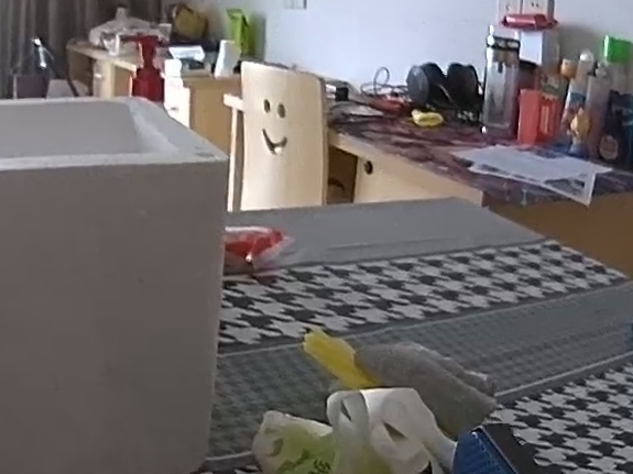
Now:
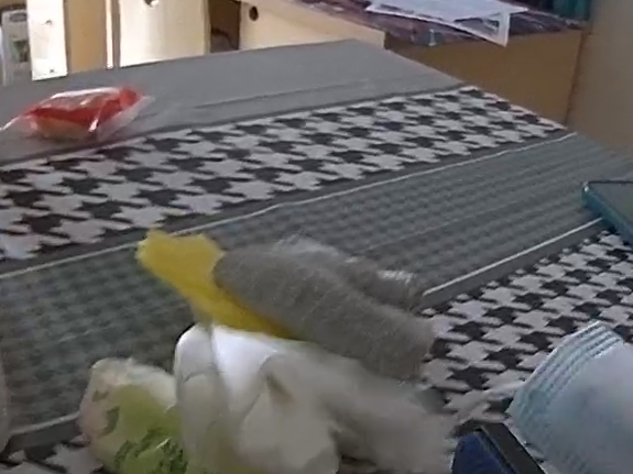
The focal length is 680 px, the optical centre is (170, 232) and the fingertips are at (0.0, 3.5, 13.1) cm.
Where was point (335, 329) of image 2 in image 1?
[434, 393]
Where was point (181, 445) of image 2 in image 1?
[326, 458]
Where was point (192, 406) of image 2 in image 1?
[341, 433]
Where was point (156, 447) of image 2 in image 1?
[308, 463]
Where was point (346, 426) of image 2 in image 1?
[437, 463]
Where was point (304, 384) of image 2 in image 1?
[411, 426]
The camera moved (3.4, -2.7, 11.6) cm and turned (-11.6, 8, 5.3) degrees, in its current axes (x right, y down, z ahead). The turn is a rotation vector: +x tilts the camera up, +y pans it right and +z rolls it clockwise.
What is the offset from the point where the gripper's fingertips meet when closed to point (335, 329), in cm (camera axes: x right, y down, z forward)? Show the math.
In image 1: (434, 393)
Lens distortion: too large to triangulate
Depth by eye ~ 21.0 cm
Right of the camera = (x - centre x) * depth / focal length = (335 - 170) * 21.0 / 680 = 5.1 cm
Down from the camera = (y - centre y) * depth / focal length = (329 - 232) * 21.0 / 680 = 3.0 cm
From the fingertips = (right, down, depth) - fingertips = (5.1, 3.0, 21.0) - (0.0, 3.5, 13.1) = (5.1, -0.5, 7.9) cm
Between the fingers? no
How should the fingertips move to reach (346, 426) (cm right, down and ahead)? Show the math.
In image 1: (437, 463)
Lens distortion: too large to triangulate
Depth by eye ~ 17.2 cm
Right of the camera ~ 4.7 cm
Down from the camera ~ 5.2 cm
From the fingertips = (right, down, depth) - fingertips = (4.7, 5.2, 17.2) - (0.0, 3.5, 13.1) = (4.7, 1.7, 4.1) cm
Between the fingers? no
